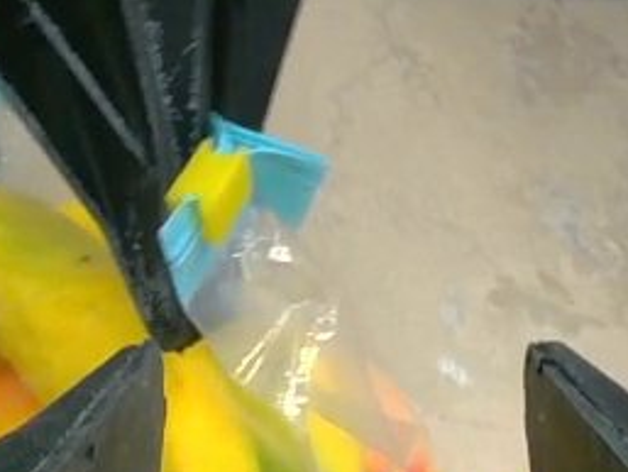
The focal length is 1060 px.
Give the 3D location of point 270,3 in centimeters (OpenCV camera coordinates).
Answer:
(-0.8, -4.3, 19.4)

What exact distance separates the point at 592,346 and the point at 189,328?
0.467 metres

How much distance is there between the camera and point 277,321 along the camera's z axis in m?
0.192

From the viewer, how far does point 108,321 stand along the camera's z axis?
0.228m

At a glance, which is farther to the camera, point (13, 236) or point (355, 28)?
point (355, 28)

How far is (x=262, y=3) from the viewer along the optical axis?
0.633ft

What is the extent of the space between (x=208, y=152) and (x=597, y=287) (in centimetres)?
50.5

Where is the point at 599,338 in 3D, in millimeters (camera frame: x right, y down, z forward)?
(170, 60, 629)

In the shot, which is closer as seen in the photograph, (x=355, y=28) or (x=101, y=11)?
(x=101, y=11)

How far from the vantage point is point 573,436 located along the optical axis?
11.5cm

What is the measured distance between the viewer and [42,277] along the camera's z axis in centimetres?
24.1

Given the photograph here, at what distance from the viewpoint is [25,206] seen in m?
0.259

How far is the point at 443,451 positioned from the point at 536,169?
22.8 cm

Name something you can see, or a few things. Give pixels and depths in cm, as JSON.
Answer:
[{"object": "yellow slider", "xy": [208, 191], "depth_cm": 18.5}]

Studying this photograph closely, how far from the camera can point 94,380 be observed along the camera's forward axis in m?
0.118

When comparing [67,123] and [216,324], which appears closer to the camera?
[216,324]

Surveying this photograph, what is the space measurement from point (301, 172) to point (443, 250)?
46.1 centimetres

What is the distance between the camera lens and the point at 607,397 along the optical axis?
0.110m
